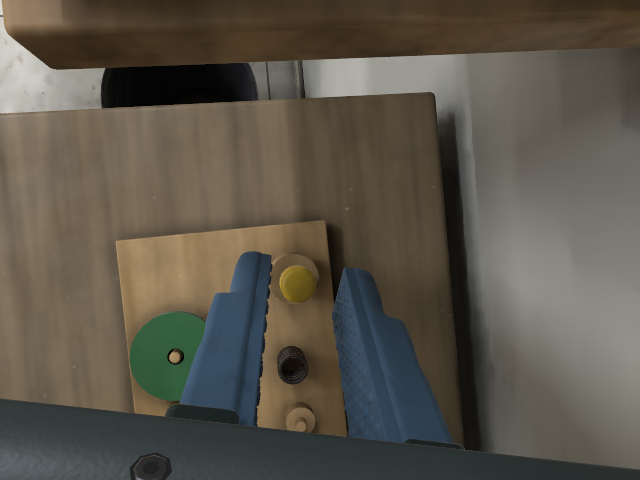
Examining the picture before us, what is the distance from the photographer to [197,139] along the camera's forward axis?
0.217 metres

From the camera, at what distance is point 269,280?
0.134 metres

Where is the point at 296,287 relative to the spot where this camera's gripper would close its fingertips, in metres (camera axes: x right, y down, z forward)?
(-0.003, 0.002, 0.015)

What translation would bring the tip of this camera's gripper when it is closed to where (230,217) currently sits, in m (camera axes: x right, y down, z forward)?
(-0.039, -0.027, 0.068)

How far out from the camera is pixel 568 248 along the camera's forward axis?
0.541 ft

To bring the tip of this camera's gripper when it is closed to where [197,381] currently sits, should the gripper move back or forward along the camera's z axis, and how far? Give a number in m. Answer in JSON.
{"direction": "back", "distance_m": 0.066}

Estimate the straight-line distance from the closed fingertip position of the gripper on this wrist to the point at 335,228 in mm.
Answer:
79

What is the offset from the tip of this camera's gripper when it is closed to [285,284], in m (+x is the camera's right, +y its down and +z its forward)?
(-0.007, 0.001, 0.014)

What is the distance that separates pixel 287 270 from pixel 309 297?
13 mm

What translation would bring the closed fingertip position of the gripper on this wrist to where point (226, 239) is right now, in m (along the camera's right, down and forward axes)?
(-0.039, -0.016, 0.060)

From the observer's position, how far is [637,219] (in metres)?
0.134

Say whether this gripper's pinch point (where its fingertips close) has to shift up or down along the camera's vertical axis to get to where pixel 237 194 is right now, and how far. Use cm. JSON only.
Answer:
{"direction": "up", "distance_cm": 3.8}

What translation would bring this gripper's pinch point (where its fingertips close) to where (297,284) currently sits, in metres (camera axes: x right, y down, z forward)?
(-0.003, 0.001, 0.015)

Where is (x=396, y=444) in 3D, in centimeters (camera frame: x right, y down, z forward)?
(1.1, 3.0, 6.5)

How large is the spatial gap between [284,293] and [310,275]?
12 millimetres

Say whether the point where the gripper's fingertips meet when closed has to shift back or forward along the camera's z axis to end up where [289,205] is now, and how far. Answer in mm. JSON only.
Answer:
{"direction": "forward", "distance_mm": 71}

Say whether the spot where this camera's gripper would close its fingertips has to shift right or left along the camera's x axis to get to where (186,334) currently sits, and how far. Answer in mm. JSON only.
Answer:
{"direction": "left", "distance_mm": 54}

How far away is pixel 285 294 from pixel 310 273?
0.012 metres

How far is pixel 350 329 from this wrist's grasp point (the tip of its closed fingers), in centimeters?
3.4

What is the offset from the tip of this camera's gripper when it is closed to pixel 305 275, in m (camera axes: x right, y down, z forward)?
(0.000, -0.002, 0.015)
